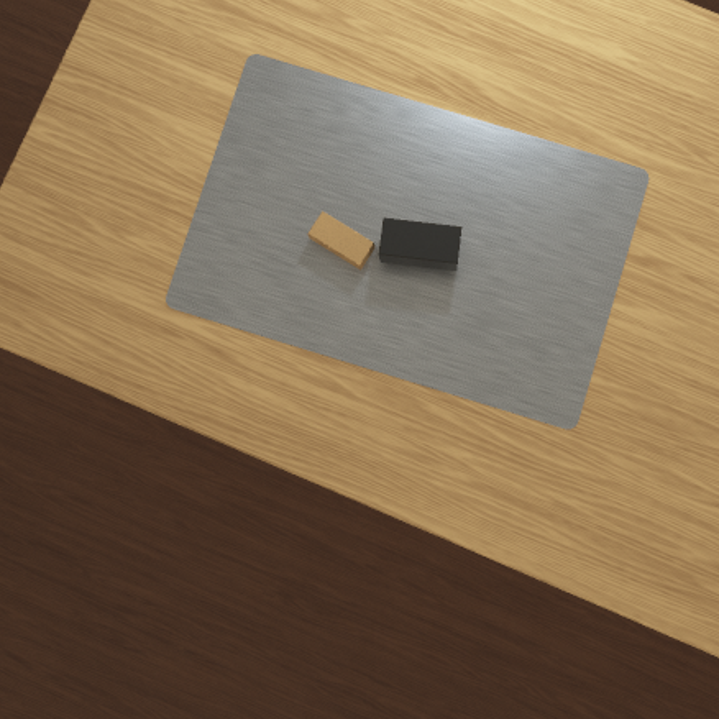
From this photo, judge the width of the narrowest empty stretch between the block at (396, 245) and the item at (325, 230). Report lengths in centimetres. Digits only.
0.7

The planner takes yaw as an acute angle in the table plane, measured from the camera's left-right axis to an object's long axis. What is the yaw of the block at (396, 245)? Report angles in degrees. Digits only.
7

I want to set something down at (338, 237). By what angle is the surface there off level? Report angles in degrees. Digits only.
0

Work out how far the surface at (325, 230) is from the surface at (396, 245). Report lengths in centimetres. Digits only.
7.4

